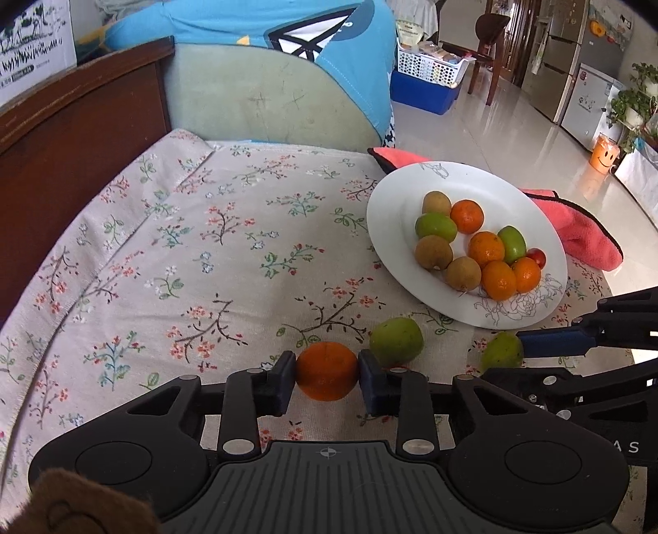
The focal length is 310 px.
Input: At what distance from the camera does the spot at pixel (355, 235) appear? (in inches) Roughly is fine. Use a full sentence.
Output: The spot at pixel (355, 235) appears at a camera distance of 11 inches.
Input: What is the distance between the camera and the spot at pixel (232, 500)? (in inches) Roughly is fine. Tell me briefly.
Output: The depth of the spot at pixel (232, 500) is 2 inches.
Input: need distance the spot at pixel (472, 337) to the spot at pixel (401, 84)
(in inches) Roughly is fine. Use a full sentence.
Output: The distance separating the spot at pixel (472, 337) and the spot at pixel (401, 84) is roughly 68 inches.
